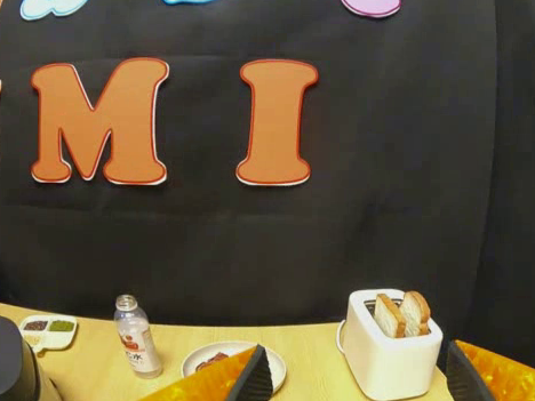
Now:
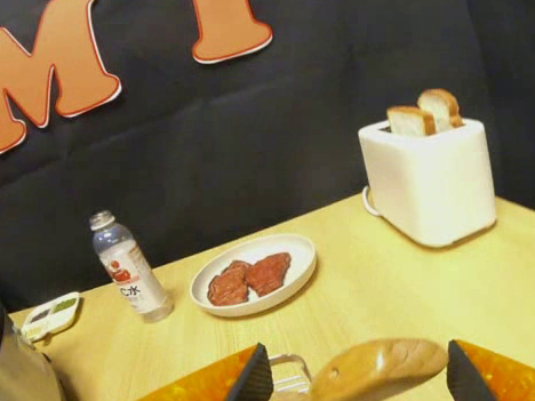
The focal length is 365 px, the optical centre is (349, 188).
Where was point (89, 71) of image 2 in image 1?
[141, 150]
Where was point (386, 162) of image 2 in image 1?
[361, 335]
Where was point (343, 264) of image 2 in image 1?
[304, 382]
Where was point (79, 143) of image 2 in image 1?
[114, 205]
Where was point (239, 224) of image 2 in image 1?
[229, 314]
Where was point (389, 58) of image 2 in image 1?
[403, 214]
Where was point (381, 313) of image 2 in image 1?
out of view
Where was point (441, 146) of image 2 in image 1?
[403, 346]
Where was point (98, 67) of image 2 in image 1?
[150, 151]
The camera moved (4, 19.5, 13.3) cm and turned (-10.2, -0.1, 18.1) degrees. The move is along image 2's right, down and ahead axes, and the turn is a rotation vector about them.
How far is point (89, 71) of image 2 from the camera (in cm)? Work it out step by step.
Same point in image 1: (141, 150)
Lens distortion: too large to triangulate
Depth by eye ≈ 55.3 cm
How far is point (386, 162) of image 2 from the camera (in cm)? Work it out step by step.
Same point in image 1: (361, 335)
Lens distortion: too large to triangulate
Depth by eye ≈ 47.8 cm
